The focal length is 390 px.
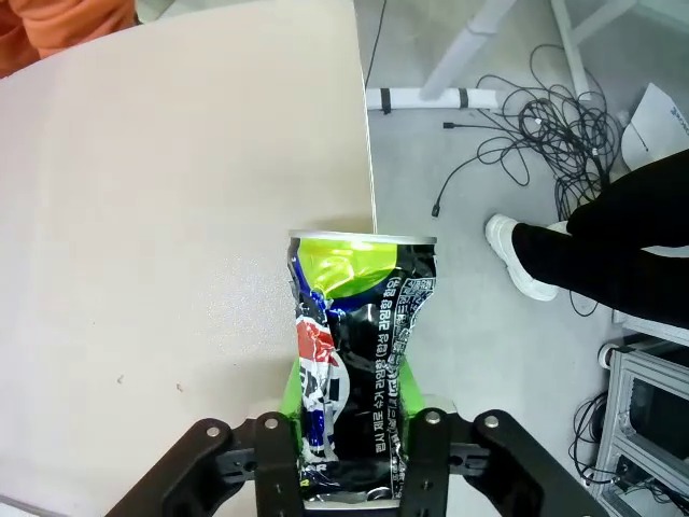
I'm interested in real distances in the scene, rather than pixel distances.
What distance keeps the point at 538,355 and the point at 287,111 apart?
3.709 ft

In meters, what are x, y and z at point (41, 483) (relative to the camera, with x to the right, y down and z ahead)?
(-0.202, 0.146, 0.170)

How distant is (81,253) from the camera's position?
164 millimetres

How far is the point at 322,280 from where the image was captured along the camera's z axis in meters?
0.110

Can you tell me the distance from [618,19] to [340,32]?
162.8 centimetres

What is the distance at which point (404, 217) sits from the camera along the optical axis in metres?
1.019

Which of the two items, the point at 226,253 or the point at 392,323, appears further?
the point at 226,253

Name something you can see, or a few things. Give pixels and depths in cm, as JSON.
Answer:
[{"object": "dark crushed can", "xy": [350, 355], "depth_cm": 11.0}]

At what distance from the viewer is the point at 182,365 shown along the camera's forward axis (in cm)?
16.9

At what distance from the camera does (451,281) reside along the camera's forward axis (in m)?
1.032

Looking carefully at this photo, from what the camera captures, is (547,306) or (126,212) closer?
(126,212)

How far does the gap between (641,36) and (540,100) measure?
2.386ft

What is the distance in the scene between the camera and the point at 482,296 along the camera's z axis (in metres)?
1.036

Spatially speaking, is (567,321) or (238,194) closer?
(238,194)

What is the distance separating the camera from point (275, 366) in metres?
0.171

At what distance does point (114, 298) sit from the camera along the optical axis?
16.6 cm

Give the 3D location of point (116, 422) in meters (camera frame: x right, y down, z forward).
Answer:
(-0.121, 0.084, 0.170)

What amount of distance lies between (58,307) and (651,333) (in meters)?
1.347
